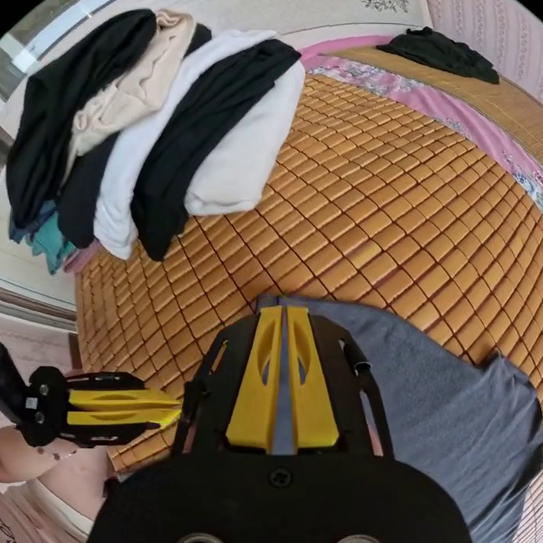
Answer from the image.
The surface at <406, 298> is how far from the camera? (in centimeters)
About 20.7 centimeters
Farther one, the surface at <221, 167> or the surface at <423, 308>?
The surface at <221, 167>
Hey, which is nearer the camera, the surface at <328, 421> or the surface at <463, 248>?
The surface at <328, 421>
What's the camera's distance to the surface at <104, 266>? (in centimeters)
About 40.2 centimeters
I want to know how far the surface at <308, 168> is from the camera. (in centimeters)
About 32.1 centimeters
